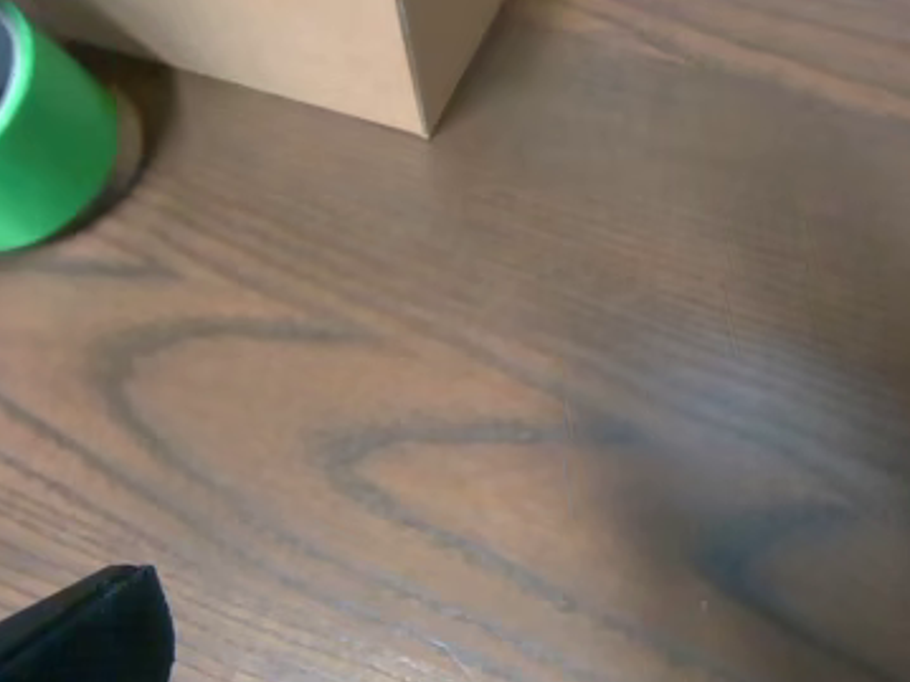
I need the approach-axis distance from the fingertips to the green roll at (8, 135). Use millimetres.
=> 209mm
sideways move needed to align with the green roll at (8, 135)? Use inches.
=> left 7.5in
